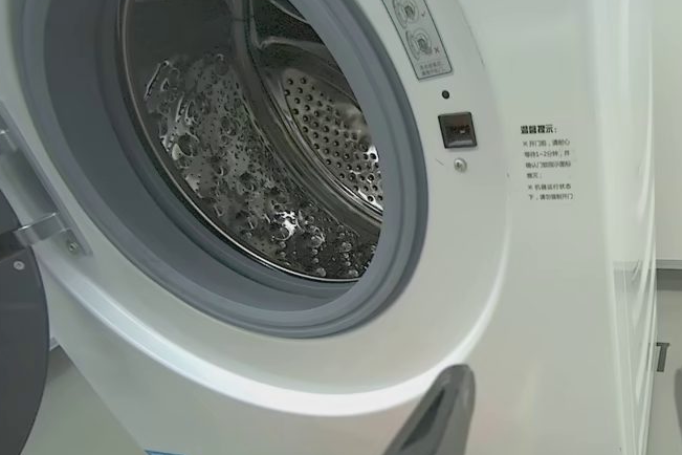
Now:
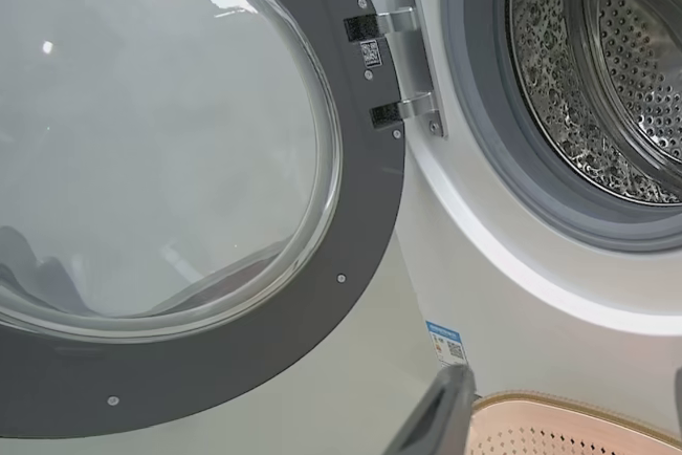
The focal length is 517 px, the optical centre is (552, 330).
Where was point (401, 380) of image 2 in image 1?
out of view
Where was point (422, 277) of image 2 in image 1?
[121, 404]
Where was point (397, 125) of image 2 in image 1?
[18, 255]
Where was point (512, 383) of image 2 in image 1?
out of view
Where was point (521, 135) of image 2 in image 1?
[181, 237]
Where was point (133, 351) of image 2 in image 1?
out of view
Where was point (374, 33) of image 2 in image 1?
out of view
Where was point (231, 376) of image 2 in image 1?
out of view
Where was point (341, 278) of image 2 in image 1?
out of view
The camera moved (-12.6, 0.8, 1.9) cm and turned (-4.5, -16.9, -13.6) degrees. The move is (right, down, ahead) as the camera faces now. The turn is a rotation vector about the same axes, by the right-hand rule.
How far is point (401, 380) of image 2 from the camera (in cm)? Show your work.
Match in image 1: out of view, so can't triangulate
Depth by eye: about 79.7 cm
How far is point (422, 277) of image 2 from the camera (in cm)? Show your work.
Match in image 1: (121, 404)
Lens distortion: too large to triangulate
Depth by eye: about 63.3 cm
